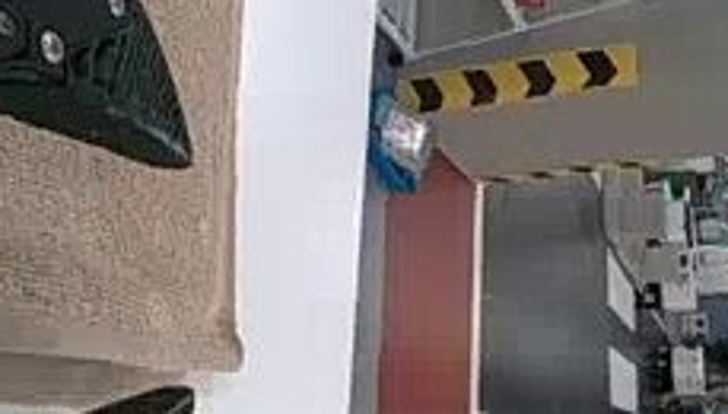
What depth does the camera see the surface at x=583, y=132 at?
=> 244.6 cm
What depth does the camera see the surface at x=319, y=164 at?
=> 39.0 cm
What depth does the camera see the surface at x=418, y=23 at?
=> 242.6 cm
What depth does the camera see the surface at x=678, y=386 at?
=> 962.3 cm
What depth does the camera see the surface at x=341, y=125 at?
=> 41.5 cm
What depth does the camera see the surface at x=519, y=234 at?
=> 379.5 cm
